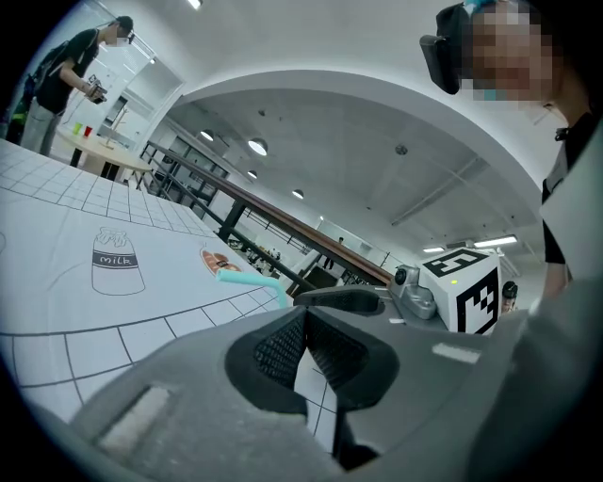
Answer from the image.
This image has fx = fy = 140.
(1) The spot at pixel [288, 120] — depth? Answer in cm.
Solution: That's 321.2 cm.
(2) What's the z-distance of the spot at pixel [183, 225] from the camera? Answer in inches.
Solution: 16.6 in or so.
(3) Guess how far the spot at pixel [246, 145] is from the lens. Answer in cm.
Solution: It's roughly 503.6 cm from the lens.
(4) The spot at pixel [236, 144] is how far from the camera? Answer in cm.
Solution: Looks like 472.6 cm.
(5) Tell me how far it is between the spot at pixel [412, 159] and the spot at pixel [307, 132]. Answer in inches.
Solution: Approximately 107.2 in.
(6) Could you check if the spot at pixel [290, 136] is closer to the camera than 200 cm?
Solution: No
